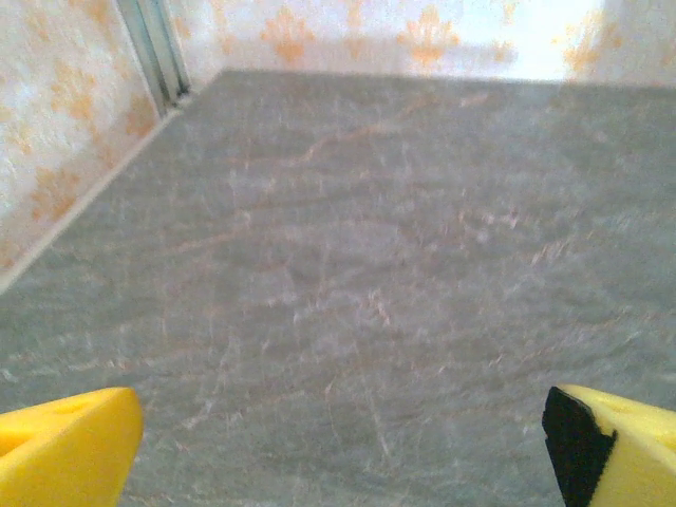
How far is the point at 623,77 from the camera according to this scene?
1.270ft

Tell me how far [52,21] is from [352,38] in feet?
0.872

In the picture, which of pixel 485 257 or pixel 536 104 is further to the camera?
pixel 536 104

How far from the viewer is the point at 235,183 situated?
31.2 centimetres

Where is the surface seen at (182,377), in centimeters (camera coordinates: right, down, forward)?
(-7.3, 6.0, 20.1)

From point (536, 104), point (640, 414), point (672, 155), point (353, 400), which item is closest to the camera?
point (640, 414)

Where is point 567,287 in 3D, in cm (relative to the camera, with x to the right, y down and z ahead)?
(12.8, 1.8, 22.5)

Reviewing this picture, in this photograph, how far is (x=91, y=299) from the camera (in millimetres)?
240

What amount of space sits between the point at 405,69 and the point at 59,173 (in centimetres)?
34.5

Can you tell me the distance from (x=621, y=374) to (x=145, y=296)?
0.249 metres

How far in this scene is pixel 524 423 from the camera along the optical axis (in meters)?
0.177

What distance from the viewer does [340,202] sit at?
0.949 feet

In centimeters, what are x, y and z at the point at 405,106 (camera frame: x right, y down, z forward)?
(6.7, -13.7, 38.2)

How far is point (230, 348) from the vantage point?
8.34 inches

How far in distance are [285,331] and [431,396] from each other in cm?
7.9

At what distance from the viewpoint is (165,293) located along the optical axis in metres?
0.240

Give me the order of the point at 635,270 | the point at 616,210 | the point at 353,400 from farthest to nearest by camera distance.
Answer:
the point at 616,210 → the point at 635,270 → the point at 353,400

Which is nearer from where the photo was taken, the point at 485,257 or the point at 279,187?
the point at 485,257

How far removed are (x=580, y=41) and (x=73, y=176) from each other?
1.585 ft

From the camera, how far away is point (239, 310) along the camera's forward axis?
22.9cm

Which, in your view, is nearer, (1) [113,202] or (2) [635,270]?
(2) [635,270]

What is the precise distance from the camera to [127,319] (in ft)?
0.750

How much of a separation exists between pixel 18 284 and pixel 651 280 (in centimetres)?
36.8
